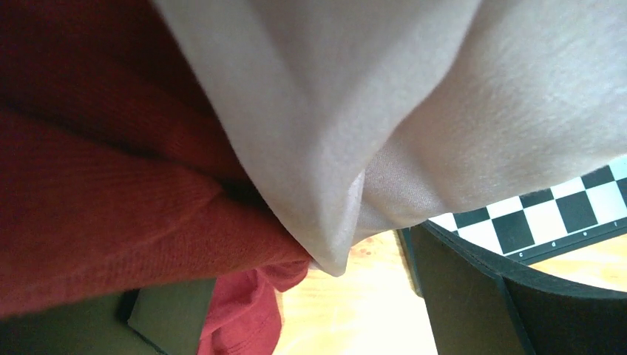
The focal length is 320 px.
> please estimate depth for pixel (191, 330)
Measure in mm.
About 112 mm
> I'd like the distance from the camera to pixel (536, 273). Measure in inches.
About 3.3 in
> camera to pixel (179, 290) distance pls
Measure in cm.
About 10.1 cm
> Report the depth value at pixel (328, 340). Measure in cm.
About 26.7 cm
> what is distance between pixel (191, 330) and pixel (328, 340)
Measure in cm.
About 18.3 cm
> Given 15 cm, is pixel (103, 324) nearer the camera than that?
Yes
